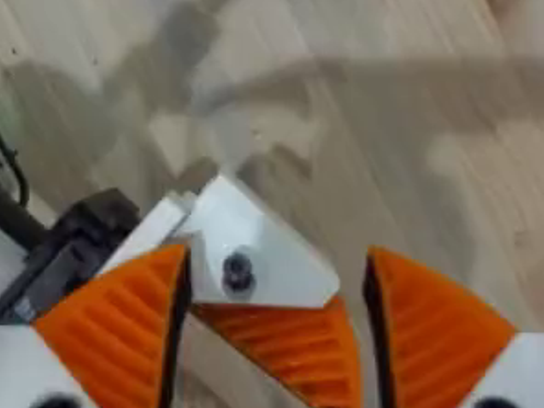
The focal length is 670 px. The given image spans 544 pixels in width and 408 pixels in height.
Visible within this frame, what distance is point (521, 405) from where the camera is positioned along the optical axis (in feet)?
0.37

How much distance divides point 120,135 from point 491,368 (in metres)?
0.29

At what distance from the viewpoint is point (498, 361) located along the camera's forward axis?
0.12 meters

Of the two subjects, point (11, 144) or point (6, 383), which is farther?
point (11, 144)

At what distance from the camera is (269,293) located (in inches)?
8.15

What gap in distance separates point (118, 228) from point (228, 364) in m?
0.21

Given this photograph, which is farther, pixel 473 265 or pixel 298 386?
pixel 473 265

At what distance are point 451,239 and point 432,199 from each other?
0.97 inches

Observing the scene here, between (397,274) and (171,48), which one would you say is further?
(171,48)

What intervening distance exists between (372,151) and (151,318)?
24.1 cm

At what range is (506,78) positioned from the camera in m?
0.35

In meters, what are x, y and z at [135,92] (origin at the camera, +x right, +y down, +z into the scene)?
(-0.075, -0.061, 0.368)

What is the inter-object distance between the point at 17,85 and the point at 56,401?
0.972ft

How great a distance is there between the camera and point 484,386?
117 mm

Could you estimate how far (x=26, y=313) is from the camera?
0.633 feet

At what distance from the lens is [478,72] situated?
353mm

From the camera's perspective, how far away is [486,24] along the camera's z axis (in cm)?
34.9

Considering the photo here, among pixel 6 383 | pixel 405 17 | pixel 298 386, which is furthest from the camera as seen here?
pixel 405 17

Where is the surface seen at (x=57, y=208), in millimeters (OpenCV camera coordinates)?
(-122, 3, 381)

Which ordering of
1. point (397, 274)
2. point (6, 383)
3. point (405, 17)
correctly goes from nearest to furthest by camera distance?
point (6, 383) → point (397, 274) → point (405, 17)

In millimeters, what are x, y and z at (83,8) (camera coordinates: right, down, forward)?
(-101, -105, 363)

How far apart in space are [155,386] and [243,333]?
0.10 m

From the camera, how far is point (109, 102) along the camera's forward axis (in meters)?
0.37
